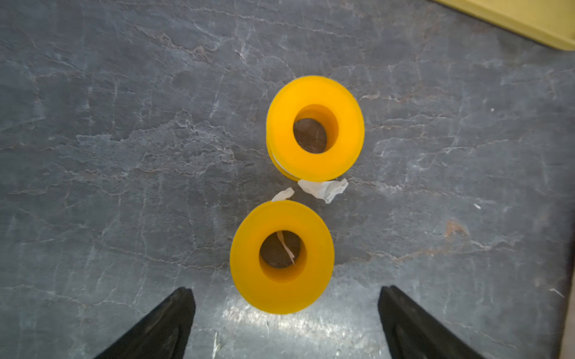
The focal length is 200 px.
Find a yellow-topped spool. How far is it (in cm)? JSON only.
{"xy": [314, 97], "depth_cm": 11.7}
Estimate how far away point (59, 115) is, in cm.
12.5
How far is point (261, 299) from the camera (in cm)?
10.9
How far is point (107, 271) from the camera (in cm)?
12.4
